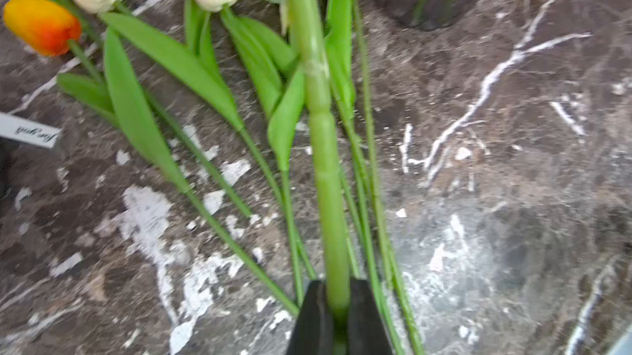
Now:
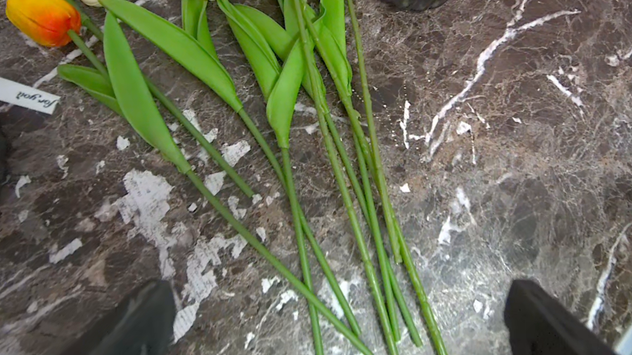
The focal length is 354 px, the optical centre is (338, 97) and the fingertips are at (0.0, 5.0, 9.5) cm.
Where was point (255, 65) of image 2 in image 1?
[257, 83]
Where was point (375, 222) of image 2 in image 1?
[369, 246]
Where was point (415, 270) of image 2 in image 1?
[405, 296]
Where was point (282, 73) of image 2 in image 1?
[285, 95]
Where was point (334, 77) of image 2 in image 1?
[337, 98]
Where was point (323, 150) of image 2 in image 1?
[322, 171]
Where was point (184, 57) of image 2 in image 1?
[185, 74]
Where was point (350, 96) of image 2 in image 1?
[352, 118]
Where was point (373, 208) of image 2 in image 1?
[369, 232]
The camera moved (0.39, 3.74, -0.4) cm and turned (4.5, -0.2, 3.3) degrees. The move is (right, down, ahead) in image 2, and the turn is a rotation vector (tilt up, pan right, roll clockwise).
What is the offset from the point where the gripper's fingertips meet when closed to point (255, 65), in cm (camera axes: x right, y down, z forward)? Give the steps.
Match in image 1: (257, 83)
Lens distortion: small
Without the rotation = (257, 83) rotated by (-4.5, 0.2, -3.3) degrees = (258, 115)
Parallax in y = 115 - 65 = 50 px
Pixels from centre = 115 - 97 = 18 px
Depth = (focal length * move down - pixels from centre * move ahead) / parallax = (354 * 3.74 - 18 * (-0.4)) / 50 = (1323.96 - (-7.2)) / 50 = 1331.16 / 50 = 26.6 cm
Right of the camera = (x - centre x) * depth / focal length = (255 - 338) * 26.6 / 354 = -6.2 cm
Down from the camera = (y - centre y) * depth / focal length = (65 - 97) * 26.6 / 354 = -2.4 cm
Offset = (right, down, depth) - fingertips = (-6.2, -2.4, 26.6) - (0.0, 5.0, 9.5) = (-6.2, -7.4, 17.1) cm
Between the fingers? no
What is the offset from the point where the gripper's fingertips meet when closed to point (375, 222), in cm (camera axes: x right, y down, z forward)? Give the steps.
Match in image 1: (369, 246)
Lens distortion: small
Without the rotation = (369, 246) rotated by (-4.5, 0.2, -3.3) degrees = (381, 278)
Parallax in y = 278 - 222 = 56 px
Pixels from centre = 278 - 97 = 181 px
Depth = (focal length * move down - pixels from centre * move ahead) / parallax = (354 * 3.74 - 181 * (-0.4)) / 56 = (1323.96 - (-72.4)) / 56 = 1396.36 / 56 = 24.9 cm
Right of the camera: about 2.6 cm
Down from the camera: about 8.2 cm
Offset = (right, down, depth) - fingertips = (2.6, 8.2, 24.9) - (0.0, 5.0, 9.5) = (2.6, 3.2, 15.4) cm
Between the fingers? no
